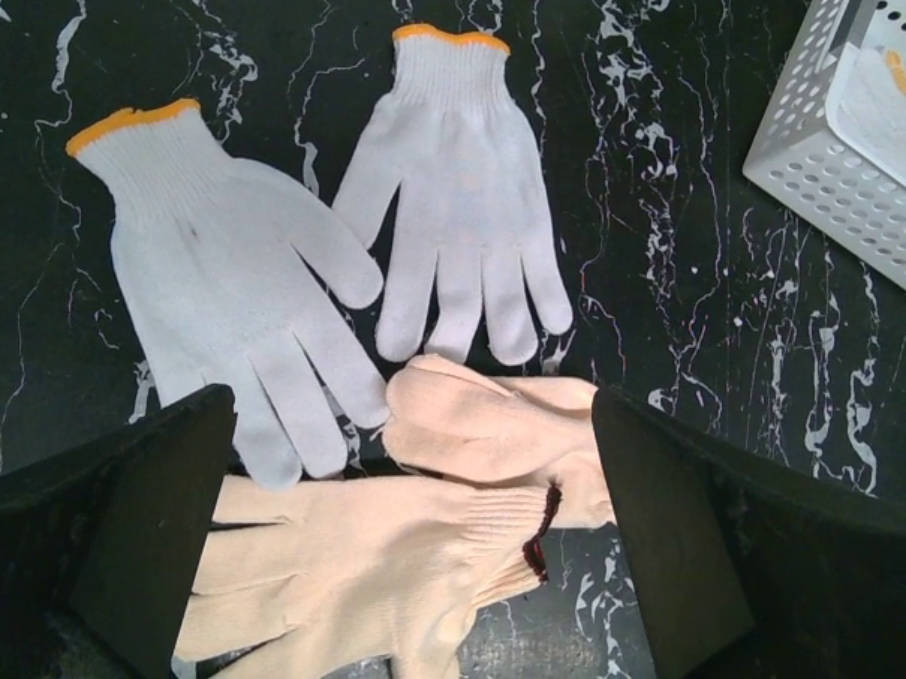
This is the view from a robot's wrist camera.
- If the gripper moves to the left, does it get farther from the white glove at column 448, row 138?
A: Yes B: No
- A: Yes
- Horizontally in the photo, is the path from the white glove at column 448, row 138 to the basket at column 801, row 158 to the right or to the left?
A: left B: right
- B: right
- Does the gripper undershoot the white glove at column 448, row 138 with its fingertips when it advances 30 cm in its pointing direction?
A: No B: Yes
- A: No
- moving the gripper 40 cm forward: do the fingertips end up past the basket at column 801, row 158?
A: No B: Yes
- B: Yes
